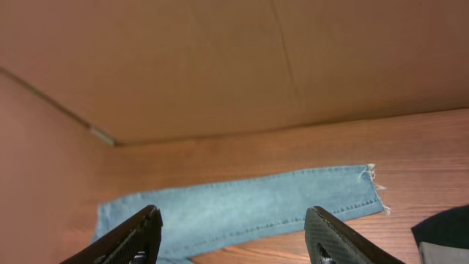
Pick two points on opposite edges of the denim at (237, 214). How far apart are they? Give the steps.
Real size ≈ 18.1 cm
Opposite edges: (232, 181), (241, 242)
Size in pixels = √((241 − 232)² + (242 − 181)²) = 62 px
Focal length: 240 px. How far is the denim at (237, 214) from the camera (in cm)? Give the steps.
Distance = focal length × real size / size in pixels = 240 × 18.1 / 62 = 70.1 cm
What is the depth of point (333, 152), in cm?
67.2
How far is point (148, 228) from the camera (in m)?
0.081
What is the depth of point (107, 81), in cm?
69.1
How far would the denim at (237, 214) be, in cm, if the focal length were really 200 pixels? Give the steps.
Distance = focal length × real size / size in pixels = 200 × 18.1 / 62 = 58.4 cm
